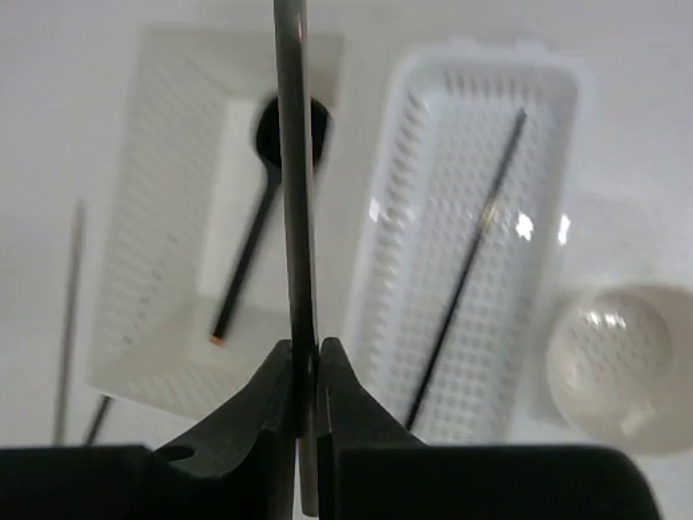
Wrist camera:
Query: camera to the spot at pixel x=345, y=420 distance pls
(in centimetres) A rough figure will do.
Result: About 9 centimetres.
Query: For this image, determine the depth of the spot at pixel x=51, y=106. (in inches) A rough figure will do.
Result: About 17 inches.
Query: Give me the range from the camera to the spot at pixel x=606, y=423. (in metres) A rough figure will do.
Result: About 0.27 metres.
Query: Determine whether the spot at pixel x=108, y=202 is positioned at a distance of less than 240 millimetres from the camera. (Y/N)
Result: N.
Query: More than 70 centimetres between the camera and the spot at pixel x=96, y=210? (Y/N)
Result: N.
